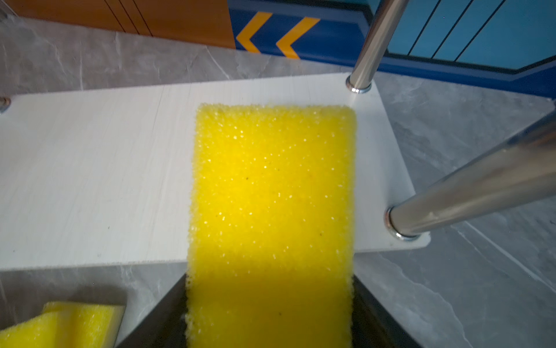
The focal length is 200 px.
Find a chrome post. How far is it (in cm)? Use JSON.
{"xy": [389, 13], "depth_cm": 17.3}
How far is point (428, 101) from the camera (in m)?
0.31
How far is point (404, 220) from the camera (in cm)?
15.2
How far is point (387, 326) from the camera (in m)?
0.06
